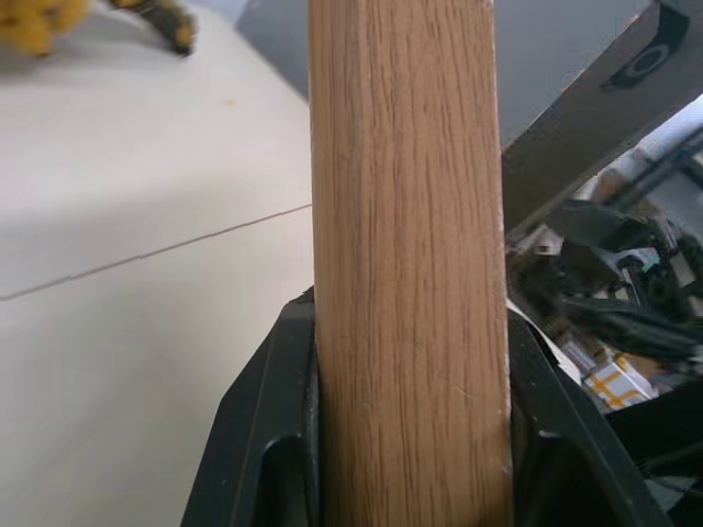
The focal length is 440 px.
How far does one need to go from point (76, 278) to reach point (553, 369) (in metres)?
0.215

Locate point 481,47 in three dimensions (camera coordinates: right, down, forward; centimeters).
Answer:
(2.1, -3.5, 6.9)

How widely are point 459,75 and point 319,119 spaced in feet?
0.077

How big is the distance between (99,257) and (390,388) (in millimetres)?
211

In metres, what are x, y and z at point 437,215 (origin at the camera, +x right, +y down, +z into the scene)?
(0.013, -0.007, 0.065)

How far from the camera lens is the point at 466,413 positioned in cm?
6.2

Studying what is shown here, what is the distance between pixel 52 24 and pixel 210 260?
180 millimetres

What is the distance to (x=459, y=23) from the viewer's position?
0.069m

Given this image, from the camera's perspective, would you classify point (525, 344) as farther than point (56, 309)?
No

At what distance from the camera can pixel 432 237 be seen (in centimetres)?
6.5

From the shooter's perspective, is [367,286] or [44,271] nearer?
[367,286]

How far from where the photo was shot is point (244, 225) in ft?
1.039

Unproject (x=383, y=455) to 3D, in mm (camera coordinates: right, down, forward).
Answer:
(5, 27, 61)

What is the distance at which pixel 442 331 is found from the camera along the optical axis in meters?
0.063

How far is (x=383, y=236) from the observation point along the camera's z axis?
64 mm

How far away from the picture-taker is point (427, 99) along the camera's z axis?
6.7cm

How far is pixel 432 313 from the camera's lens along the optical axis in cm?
6.3

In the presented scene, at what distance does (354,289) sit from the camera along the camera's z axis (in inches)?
2.52

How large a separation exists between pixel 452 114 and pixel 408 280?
0.089ft

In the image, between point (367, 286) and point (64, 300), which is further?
point (64, 300)

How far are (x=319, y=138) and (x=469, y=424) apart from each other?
5.0 centimetres
